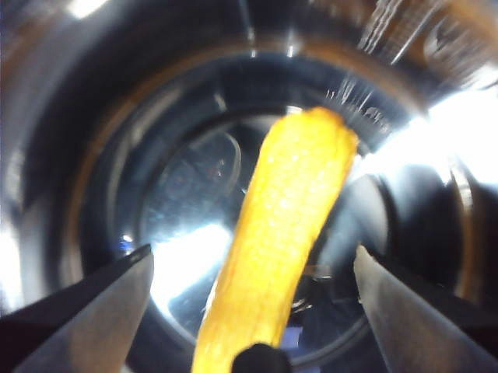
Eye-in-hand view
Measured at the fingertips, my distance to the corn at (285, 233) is 1.4 centimeters.
